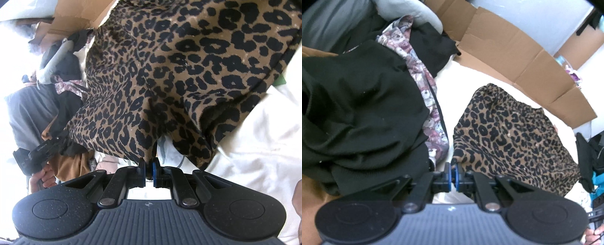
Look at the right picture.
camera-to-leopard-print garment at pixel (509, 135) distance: 0.311 meters
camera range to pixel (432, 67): 0.284 meters
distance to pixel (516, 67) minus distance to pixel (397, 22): 0.266 meters
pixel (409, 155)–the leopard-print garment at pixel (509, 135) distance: 0.230 meters
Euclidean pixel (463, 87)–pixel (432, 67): 0.097 meters
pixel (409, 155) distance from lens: 0.178 meters
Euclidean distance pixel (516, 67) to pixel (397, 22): 0.453 meters
